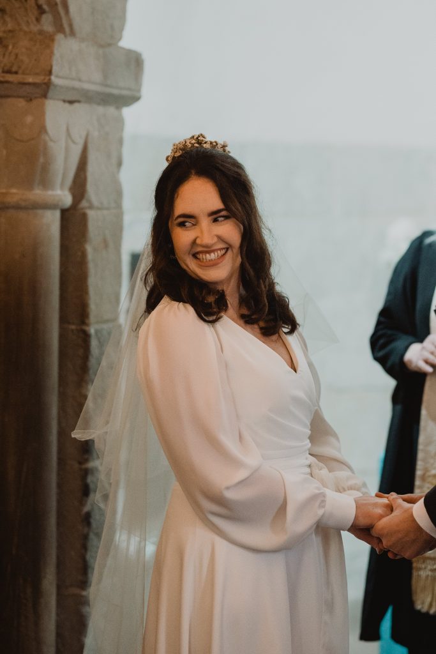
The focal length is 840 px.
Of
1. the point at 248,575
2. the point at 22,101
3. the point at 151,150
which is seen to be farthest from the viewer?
the point at 151,150

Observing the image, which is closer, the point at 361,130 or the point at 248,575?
the point at 248,575

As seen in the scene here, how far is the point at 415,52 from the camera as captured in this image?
519 cm

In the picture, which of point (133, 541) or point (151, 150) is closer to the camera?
point (133, 541)

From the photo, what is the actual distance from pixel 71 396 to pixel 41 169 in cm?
82

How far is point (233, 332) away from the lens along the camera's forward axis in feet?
6.79

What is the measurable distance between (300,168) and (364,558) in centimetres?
249

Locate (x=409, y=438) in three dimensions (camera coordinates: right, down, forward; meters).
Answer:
(0.71, 0.41, 3.11)

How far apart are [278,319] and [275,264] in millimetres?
203

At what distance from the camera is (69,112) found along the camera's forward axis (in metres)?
2.79

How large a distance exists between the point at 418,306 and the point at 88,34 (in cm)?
150

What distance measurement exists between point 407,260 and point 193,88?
2.26m

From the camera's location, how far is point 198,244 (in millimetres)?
2061

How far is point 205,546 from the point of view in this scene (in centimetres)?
201

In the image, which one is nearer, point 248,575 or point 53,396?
point 248,575

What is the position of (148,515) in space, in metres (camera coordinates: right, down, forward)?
(-0.20, 0.53, 2.36)

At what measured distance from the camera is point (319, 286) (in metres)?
5.55

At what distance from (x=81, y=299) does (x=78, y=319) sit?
0.24 ft

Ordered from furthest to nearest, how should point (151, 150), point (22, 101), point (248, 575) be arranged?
point (151, 150) > point (22, 101) > point (248, 575)

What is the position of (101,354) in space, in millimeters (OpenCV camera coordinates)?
(-421, 98, 3037)

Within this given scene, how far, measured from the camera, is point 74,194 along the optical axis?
2926 millimetres

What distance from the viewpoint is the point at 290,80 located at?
515 cm

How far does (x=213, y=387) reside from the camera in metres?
1.93
